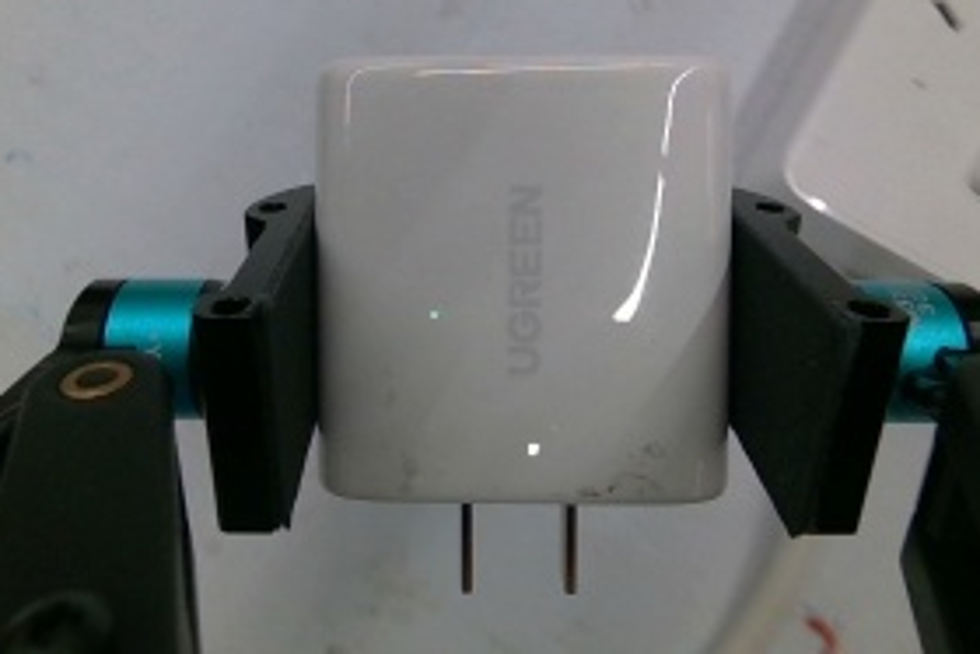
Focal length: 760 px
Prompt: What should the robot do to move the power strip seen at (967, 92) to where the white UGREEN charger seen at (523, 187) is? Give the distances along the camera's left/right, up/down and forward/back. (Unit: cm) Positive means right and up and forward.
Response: [-10.6, -2.5, -7.3]

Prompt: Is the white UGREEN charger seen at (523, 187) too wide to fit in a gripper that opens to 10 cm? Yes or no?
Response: no

